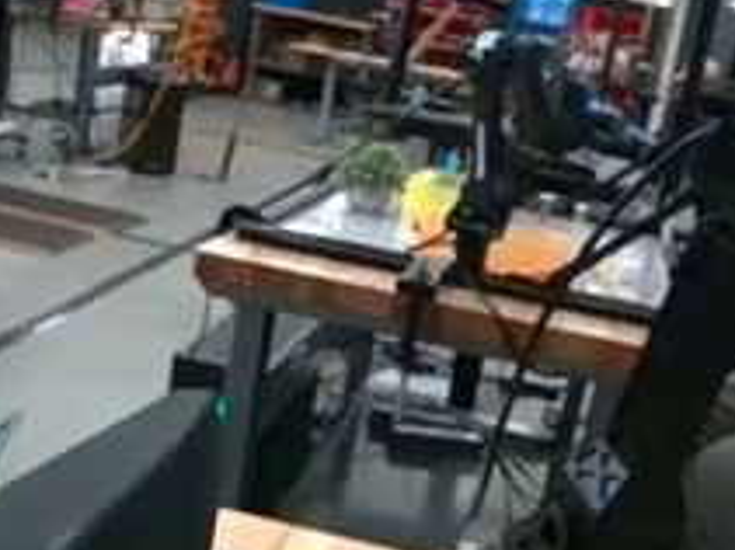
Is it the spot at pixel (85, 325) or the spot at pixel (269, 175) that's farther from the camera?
spot at pixel (269, 175)

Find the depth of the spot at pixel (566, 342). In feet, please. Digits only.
5.5

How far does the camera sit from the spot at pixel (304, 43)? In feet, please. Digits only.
18.0

